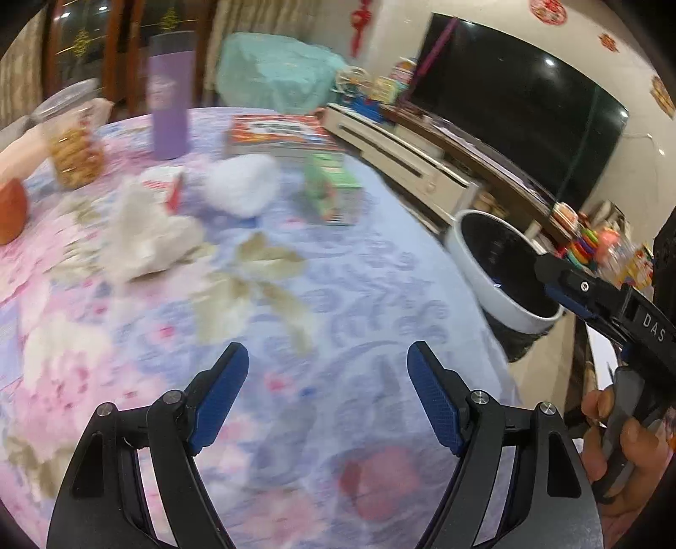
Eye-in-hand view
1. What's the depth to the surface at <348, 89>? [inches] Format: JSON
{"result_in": 59.3}
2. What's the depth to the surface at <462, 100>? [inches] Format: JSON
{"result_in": 40.3}
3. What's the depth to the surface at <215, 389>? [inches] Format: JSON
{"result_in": 3.1}
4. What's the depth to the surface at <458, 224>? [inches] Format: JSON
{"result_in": 11.9}
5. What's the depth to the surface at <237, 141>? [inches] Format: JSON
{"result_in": 12.1}
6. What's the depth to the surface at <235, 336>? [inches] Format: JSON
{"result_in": 6.5}
